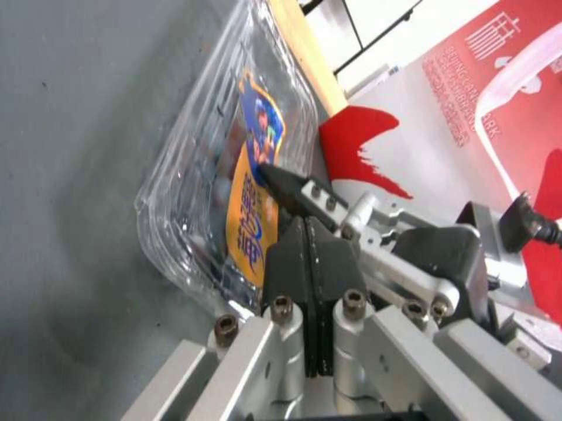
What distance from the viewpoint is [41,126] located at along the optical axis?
0.093m

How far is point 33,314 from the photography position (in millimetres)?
77

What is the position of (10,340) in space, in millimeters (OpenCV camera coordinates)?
(-70, 25, 72)

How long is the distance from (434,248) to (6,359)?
0.470ft

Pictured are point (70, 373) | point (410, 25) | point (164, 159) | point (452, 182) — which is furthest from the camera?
point (410, 25)

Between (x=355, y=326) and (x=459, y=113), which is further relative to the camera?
(x=459, y=113)

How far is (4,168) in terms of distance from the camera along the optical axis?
82 mm

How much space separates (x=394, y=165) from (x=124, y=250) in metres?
0.278

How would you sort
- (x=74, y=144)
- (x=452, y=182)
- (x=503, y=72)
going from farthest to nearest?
(x=452, y=182), (x=503, y=72), (x=74, y=144)

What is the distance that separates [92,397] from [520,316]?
0.163 m

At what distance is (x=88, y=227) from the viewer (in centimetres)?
9.6

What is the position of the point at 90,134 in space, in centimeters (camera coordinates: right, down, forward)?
(-7.3, -2.2, 10.7)

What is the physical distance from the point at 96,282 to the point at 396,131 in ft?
1.006

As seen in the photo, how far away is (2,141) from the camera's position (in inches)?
3.28

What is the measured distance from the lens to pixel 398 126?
318 mm

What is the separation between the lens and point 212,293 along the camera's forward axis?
0.439 feet

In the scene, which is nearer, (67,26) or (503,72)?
(67,26)

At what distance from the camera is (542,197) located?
227mm

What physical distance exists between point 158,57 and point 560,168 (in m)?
0.298

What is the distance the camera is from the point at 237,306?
14.5 centimetres

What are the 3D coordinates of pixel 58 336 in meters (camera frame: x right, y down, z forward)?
(-0.064, 0.027, 0.080)

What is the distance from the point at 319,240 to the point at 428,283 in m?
0.044

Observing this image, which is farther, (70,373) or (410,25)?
(410,25)
